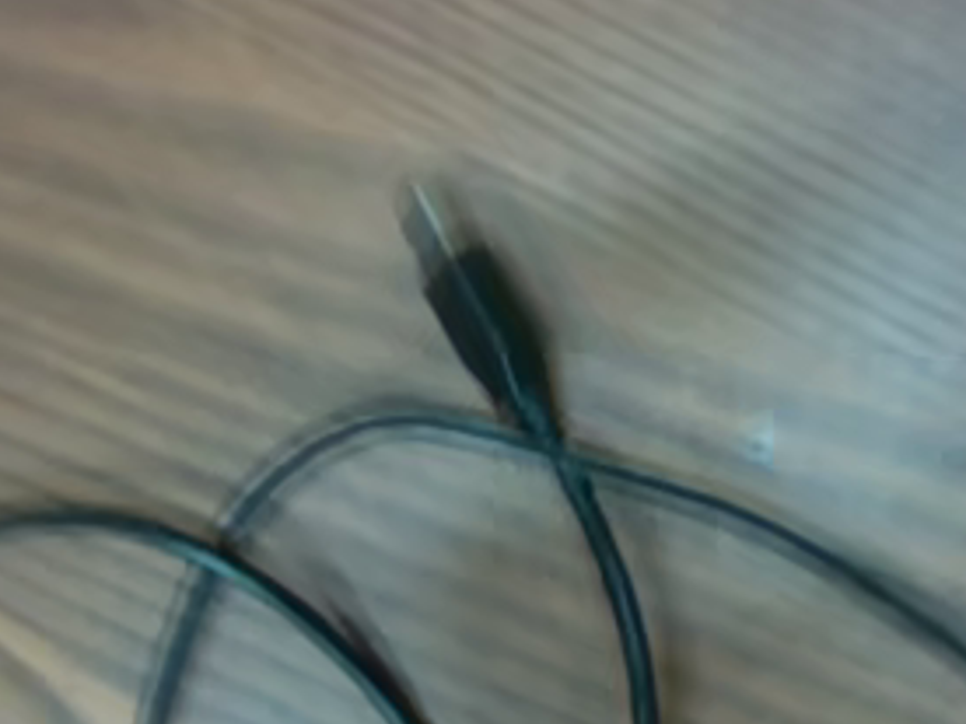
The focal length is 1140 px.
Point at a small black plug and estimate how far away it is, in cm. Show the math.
Position in the image: (474, 295)
Endpoints: (408, 191), (555, 437)
Span in the image = √((555 − 408)² + (437 − 191)²) = 287 px
Real span ≈ 5.3 cm
Depth = focal length × real span / span in the image = 1140 × 5.3 / 287 = 21.1 cm
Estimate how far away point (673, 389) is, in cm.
20.5
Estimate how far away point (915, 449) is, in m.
0.200
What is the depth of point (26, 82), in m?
0.217
